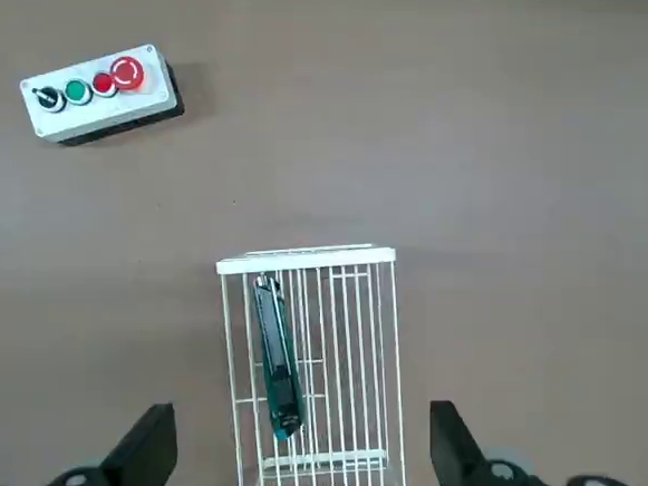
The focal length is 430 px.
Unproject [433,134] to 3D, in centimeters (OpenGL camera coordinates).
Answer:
(15.2, 15.1, -60.1)

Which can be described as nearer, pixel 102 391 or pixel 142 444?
pixel 142 444

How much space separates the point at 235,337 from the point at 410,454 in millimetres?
304

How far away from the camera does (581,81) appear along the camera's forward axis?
602 millimetres

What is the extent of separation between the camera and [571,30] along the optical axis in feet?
1.968

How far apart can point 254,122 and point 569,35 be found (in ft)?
1.492

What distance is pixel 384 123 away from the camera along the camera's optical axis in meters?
0.600

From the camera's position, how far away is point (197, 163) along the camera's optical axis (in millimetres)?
598

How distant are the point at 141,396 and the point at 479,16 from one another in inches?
28.03

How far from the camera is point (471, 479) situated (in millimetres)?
93

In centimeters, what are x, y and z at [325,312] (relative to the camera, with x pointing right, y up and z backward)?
(0.2, -9.8, -60.5)

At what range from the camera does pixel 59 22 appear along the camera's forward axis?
590 millimetres

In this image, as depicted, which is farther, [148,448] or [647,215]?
[647,215]

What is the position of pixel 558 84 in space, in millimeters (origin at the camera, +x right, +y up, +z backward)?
(328, 223, -602)

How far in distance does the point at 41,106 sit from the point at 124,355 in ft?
1.109

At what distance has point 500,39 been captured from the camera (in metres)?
0.599

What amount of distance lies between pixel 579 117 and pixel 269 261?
1.600ft

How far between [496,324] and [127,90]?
57.7 cm

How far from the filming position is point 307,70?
0.597 metres

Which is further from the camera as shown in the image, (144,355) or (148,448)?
(144,355)

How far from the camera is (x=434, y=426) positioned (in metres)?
0.128
